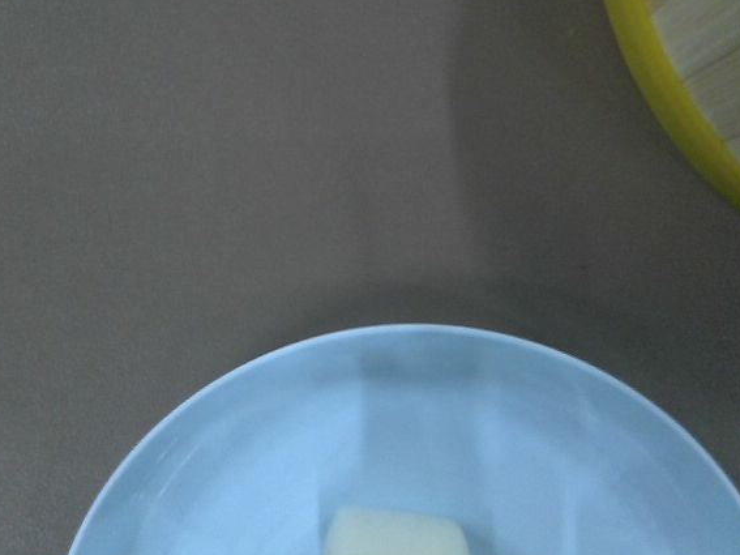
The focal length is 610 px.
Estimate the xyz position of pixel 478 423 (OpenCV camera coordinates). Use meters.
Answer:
(0.029, 0.039, 0.162)

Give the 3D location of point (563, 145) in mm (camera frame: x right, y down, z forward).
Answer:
(53, -36, 168)

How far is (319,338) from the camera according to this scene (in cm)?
15.2

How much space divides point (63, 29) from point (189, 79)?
39 millimetres

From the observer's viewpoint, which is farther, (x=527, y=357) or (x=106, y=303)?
(x=106, y=303)

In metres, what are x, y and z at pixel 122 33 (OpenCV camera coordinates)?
(-0.070, -0.068, 0.168)

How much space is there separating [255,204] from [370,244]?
0.034 meters

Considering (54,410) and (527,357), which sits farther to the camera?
(54,410)

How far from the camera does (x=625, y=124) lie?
16.7cm

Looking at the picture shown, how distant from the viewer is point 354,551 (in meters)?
0.150

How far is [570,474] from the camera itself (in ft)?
0.528

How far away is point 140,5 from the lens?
168 mm

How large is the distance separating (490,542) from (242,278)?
100 mm

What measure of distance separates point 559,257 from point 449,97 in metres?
0.054

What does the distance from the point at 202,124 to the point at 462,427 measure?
0.110 m

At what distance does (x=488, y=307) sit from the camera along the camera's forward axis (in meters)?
0.169

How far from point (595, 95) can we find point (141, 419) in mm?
156

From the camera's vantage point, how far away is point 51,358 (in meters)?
0.172

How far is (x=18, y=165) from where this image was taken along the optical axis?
170 mm

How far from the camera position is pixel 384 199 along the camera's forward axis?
0.169 m
